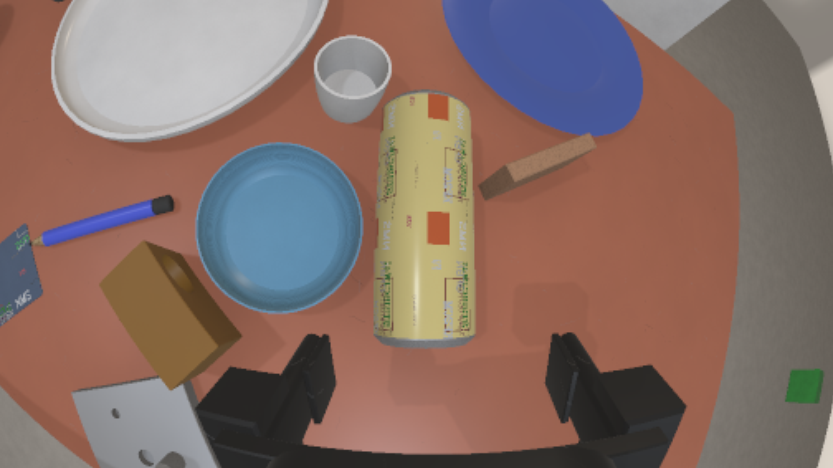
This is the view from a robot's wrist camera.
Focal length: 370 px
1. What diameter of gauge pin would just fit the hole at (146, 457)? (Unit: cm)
About 1.1 cm.
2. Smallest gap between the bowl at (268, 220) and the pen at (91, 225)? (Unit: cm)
About 2.8 cm.
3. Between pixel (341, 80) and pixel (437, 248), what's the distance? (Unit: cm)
About 13.3 cm.
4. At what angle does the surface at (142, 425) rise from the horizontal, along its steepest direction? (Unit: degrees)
About 0°.
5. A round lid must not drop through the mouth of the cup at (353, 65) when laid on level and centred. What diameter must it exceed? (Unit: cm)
About 4.2 cm.
